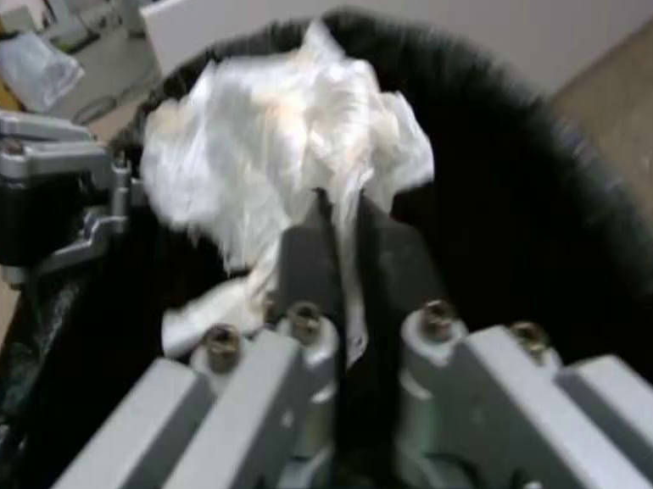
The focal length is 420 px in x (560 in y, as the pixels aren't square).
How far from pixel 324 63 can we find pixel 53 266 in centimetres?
13.2

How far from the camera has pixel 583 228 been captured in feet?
0.48

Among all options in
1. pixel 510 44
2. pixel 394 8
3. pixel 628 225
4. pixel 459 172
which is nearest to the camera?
pixel 628 225

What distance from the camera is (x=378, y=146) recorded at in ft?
0.46

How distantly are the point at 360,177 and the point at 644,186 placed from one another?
0.81 meters

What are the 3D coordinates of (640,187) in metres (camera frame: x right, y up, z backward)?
(0.543, 0.075, -0.737)

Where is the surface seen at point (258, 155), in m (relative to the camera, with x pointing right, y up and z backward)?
(-0.025, 0.024, -0.147)

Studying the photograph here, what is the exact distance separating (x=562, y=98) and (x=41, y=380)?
1051mm

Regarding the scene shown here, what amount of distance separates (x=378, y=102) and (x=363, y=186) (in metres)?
0.03

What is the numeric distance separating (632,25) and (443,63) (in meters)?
1.15

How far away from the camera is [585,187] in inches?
5.73

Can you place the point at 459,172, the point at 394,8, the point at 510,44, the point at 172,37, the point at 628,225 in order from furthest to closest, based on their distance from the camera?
the point at 510,44
the point at 394,8
the point at 172,37
the point at 459,172
the point at 628,225

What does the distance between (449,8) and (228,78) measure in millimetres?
648

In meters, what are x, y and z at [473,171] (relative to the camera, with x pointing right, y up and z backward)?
(0.063, 0.024, -0.179)

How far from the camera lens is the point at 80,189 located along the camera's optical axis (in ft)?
0.60

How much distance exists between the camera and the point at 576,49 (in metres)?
0.94

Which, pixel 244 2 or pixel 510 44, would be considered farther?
pixel 510 44

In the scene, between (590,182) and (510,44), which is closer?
(590,182)

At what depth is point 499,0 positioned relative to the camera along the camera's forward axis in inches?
29.65

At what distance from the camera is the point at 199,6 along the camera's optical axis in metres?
0.48

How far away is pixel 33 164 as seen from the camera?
0.507 feet

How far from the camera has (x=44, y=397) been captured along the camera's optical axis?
0.585ft

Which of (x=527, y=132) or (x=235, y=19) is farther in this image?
(x=235, y=19)
